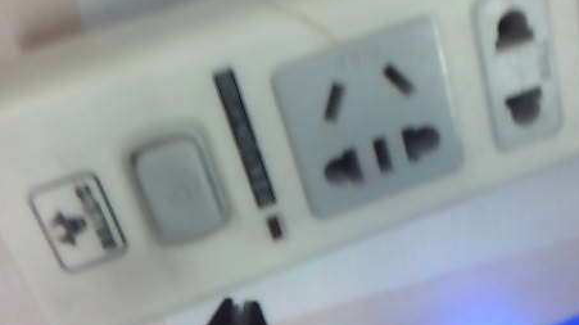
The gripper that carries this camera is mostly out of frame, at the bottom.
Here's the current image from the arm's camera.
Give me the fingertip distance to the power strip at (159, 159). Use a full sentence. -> From the end effector fingertips to the power strip it is 3.1 centimeters.
